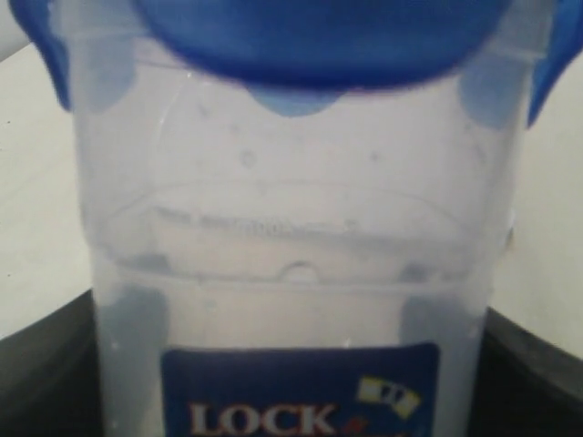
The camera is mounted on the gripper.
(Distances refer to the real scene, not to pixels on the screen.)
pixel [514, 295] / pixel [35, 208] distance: 28.0 centimeters
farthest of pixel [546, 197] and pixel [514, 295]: Pixel [546, 197]
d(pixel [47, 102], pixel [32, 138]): 5.7 centimeters
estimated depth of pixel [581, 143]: 28.8 centimeters
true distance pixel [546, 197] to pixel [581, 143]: 6.2 centimeters
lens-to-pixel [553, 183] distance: 26.3 centimeters
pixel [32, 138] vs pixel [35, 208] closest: Pixel [35, 208]
